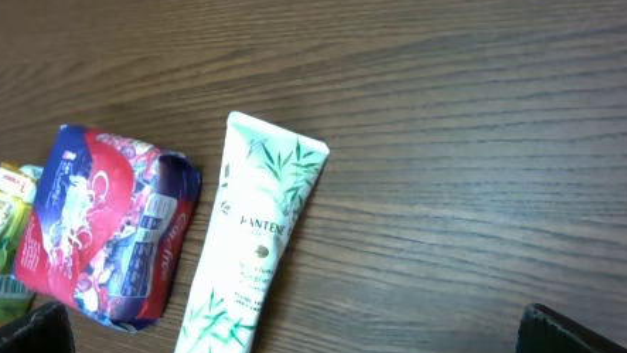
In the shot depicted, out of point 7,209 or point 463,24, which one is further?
point 7,209

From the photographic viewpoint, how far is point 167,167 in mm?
323

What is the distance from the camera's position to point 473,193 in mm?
298

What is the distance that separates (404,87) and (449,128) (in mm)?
44

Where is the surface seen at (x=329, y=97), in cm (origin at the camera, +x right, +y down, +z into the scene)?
(1.1, -6.0, 34.4)

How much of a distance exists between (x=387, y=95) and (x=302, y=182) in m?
0.086

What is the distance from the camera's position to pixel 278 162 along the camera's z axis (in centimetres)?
30.5

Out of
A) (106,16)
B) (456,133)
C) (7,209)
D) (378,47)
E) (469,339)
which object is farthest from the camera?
(106,16)

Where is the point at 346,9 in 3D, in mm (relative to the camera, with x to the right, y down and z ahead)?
(25, -130, 352)

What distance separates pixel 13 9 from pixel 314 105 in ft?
1.307

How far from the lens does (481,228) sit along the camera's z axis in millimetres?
292

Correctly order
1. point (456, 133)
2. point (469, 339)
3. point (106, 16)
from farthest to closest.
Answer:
point (106, 16), point (456, 133), point (469, 339)

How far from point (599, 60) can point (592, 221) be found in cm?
10.0

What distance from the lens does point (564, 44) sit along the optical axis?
295 mm

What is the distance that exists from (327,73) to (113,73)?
21.5 centimetres

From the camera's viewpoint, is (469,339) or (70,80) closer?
(469,339)

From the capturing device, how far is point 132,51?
0.421 metres

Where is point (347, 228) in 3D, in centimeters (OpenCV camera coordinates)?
(2.3, 3.6, 32.1)

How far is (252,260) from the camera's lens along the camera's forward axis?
28.6 centimetres

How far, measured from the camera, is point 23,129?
17.84 inches

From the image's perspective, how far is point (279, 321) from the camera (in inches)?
12.81

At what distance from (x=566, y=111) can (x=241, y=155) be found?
0.205 metres

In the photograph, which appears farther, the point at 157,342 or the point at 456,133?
the point at 157,342
